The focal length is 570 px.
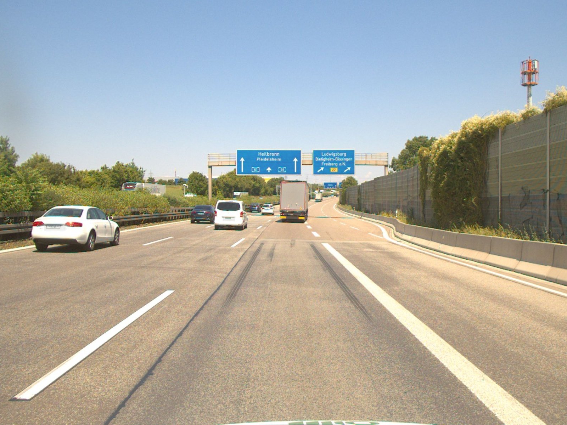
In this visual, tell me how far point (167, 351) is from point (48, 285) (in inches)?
238

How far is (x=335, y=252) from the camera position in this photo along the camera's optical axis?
67.6 feet

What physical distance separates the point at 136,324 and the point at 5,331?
1.56m

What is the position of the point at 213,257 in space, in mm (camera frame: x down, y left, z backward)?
(1337, 2192, -18001)

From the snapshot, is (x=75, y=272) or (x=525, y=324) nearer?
(x=525, y=324)

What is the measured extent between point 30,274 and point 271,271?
5475mm

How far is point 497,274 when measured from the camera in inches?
555

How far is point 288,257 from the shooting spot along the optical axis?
18.4 meters

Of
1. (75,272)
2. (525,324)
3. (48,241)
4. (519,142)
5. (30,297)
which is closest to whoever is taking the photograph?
(525,324)

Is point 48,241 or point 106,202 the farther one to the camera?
point 106,202

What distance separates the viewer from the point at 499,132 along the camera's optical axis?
71.9 feet

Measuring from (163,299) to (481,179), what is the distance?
1728 cm

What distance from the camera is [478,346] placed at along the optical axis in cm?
650

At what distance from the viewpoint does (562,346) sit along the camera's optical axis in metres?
6.52

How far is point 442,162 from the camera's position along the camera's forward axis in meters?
26.9

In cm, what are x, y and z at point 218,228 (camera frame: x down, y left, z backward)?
(95, 409, -3603)

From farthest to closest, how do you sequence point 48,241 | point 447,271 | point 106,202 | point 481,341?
point 106,202, point 48,241, point 447,271, point 481,341

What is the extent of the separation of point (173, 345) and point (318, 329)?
6.17 feet

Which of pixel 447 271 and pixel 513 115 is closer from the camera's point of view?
pixel 447 271

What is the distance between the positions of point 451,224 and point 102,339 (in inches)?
828

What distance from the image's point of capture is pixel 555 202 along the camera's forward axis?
1755cm

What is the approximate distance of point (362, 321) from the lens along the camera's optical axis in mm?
8002

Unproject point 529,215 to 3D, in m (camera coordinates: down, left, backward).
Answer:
(0.11, -8.48, -19.45)
